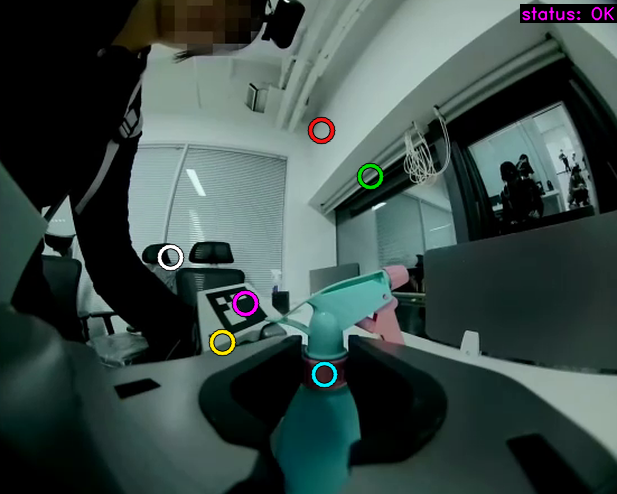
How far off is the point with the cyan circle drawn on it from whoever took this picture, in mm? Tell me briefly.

87 mm or so.

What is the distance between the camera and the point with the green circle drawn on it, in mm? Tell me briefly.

1132 mm, roughly.

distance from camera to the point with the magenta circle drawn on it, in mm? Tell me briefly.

Depth: 173 mm.

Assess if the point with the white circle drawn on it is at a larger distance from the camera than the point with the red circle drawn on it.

no

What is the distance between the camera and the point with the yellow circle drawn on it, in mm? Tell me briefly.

123 mm or so.

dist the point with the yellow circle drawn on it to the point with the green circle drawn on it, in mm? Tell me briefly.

Just about 1279 mm.

